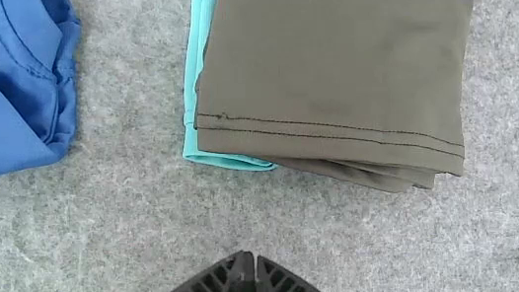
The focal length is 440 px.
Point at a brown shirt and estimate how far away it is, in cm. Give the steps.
Position in the image: (337, 45)
Edge pixels: (186, 55), (461, 76)
Size in pixels = √((461 − 186)² + (76 − 55)²) = 276 px
Actual size ≈ 16.0 cm
Distance from the camera = focal length × actual size / size in pixels = 440 × 16.0 / 276 = 25.5 cm
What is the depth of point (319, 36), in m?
0.239
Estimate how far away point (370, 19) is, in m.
0.247
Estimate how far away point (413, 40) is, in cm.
25.2
